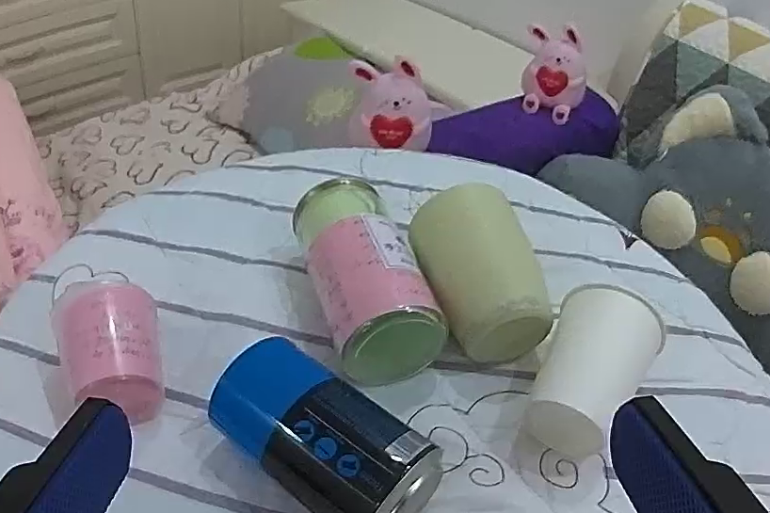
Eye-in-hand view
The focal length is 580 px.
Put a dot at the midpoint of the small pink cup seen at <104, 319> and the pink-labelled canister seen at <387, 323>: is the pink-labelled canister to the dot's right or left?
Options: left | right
right
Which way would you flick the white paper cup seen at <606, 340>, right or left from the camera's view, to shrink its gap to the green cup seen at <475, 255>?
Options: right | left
left
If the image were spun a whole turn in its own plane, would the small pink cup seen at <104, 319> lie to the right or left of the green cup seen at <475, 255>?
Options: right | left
left
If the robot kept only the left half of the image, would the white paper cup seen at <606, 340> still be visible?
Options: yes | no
no
